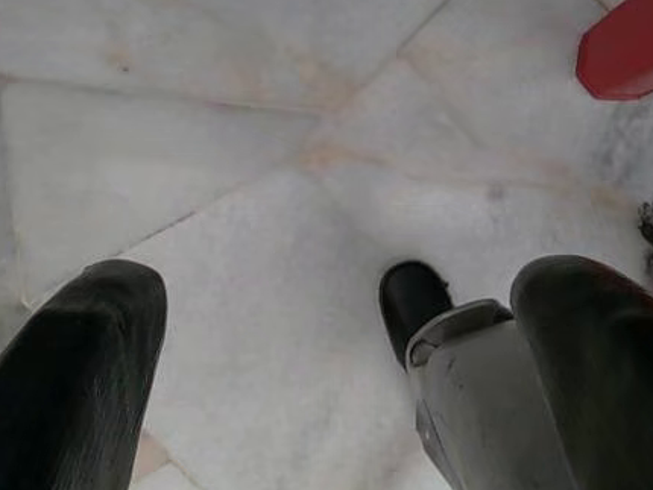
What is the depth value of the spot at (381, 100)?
about 62.7 cm
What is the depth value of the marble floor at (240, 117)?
about 63.2 cm
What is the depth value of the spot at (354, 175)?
about 63.1 cm
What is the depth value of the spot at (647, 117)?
about 62.1 cm
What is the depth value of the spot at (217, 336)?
about 64.5 cm
